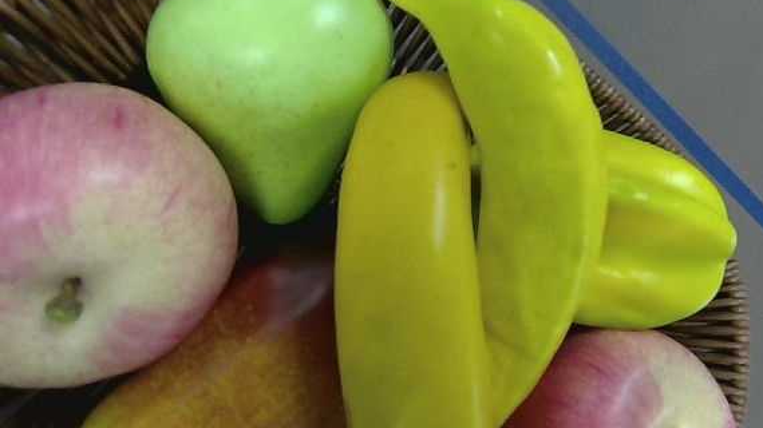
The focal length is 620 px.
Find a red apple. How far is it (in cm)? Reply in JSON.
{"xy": [121, 218], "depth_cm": 15.1}
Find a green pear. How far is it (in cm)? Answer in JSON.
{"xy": [269, 54], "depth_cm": 18.0}
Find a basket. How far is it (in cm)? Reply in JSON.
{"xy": [78, 3], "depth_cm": 20.2}
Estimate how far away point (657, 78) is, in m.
0.303
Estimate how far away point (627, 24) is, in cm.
29.9
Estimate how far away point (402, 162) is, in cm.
15.4
